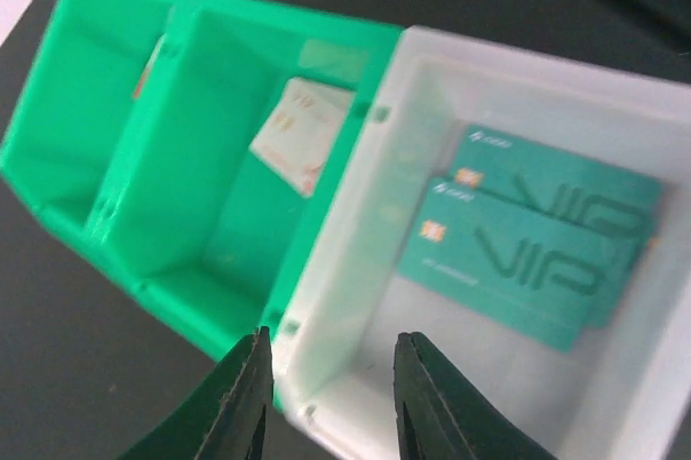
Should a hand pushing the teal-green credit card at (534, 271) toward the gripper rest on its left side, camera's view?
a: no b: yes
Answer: a
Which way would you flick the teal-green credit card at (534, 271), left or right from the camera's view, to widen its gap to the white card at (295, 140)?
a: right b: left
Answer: a
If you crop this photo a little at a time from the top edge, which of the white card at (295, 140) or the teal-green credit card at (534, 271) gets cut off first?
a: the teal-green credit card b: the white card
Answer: b
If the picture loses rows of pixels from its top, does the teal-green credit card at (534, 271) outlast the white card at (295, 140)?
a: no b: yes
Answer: b
